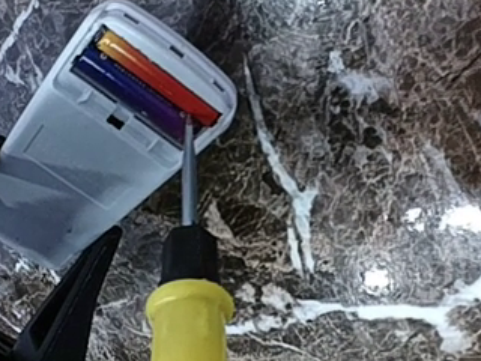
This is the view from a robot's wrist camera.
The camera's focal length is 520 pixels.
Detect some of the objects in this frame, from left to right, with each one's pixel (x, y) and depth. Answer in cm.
purple battery: [92, 65], 15.1 cm
orange battery: [110, 44], 14.6 cm

